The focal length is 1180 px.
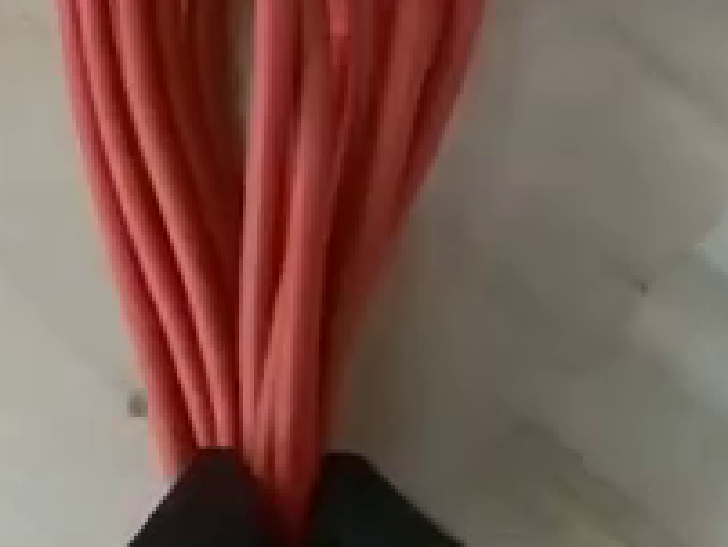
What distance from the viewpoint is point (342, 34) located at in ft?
0.350

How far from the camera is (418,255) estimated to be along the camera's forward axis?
0.117 metres

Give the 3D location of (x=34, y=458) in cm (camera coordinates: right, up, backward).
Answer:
(-3.5, -1.9, -12.0)

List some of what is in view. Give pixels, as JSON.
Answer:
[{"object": "red cable", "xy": [266, 63]}]

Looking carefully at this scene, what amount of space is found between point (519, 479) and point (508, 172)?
30mm

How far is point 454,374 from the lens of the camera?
0.382 feet

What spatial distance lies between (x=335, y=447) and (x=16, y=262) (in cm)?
3.9

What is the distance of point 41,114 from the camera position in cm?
12.2

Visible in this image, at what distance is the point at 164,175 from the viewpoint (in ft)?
0.364

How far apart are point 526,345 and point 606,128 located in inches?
0.86

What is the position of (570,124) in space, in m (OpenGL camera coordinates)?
(0.019, 0.014, -0.117)

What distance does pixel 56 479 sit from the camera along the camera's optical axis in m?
0.119

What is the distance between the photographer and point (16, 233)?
122 mm

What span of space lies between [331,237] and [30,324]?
0.117 ft

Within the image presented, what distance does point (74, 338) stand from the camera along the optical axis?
12.0cm
